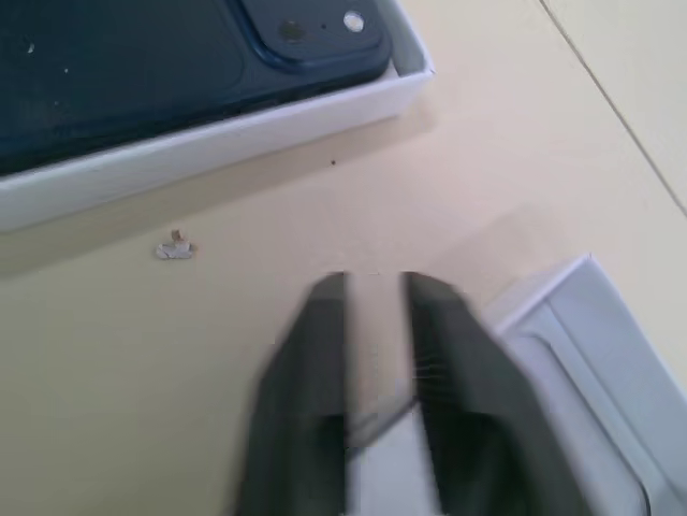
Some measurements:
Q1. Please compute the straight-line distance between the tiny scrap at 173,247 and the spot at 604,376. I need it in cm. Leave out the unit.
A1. 13.0

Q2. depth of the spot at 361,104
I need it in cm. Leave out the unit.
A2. 13.3

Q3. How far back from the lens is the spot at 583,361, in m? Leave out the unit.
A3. 0.125

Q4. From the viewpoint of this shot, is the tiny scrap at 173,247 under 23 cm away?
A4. yes

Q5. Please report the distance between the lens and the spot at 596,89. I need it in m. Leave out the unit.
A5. 0.207

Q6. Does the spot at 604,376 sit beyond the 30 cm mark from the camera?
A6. no

